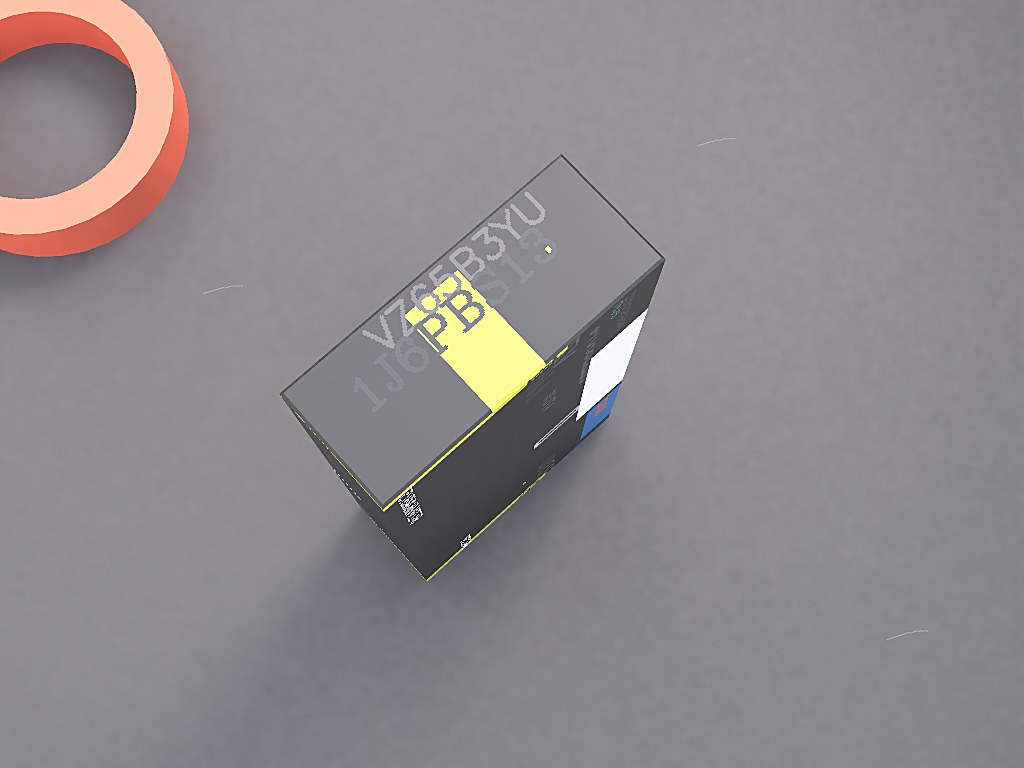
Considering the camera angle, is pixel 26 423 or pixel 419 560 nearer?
pixel 419 560

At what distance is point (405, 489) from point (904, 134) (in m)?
0.302

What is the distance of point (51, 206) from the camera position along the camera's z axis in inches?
18.62

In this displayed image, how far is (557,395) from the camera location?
1.151ft

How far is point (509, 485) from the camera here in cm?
42.4

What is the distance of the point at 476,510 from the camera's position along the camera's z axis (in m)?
0.412

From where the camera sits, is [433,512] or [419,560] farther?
[419,560]

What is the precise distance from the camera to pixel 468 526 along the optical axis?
16.88 inches

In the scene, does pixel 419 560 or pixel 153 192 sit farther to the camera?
pixel 153 192

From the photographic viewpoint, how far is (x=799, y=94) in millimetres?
512

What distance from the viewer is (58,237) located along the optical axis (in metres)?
0.477

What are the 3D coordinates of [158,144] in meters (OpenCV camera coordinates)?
(-0.130, -0.088, 0.479)

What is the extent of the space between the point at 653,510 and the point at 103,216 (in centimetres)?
22.8

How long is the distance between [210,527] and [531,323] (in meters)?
0.210

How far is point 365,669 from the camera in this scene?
457 mm

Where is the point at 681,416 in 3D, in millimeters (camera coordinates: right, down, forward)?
(63, 12, 480)

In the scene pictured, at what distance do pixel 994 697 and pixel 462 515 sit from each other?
206 mm

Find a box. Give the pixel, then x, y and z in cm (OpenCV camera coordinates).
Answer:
(483,366), at (-0.7, -0.4, 30.2)
